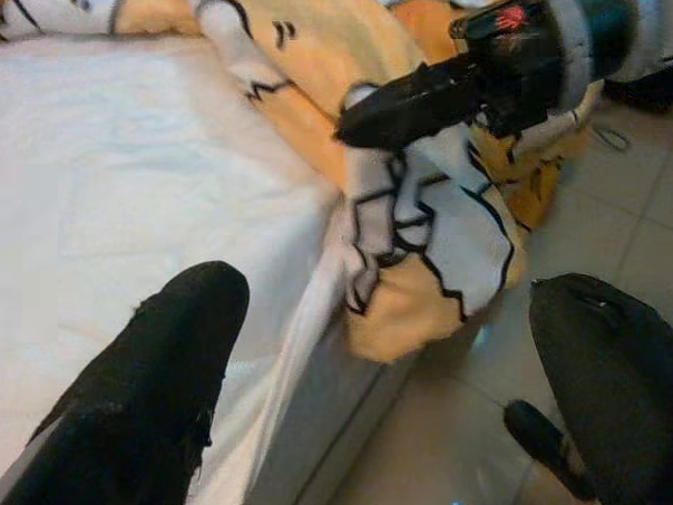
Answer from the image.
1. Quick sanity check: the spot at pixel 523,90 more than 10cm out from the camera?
yes
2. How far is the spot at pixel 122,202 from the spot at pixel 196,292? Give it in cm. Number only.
30.9
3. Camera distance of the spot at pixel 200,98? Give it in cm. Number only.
40.3
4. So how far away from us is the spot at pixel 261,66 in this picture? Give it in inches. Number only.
14.2
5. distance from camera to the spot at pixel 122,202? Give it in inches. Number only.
14.0
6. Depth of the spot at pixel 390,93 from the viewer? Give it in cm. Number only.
23.5
